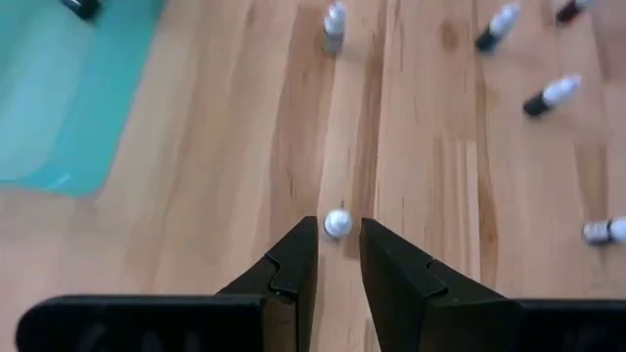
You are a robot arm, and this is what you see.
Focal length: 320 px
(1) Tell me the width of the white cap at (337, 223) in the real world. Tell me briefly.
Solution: A gripper closing on the white cap at (337, 223) needs an opening of about 0.7 inches.
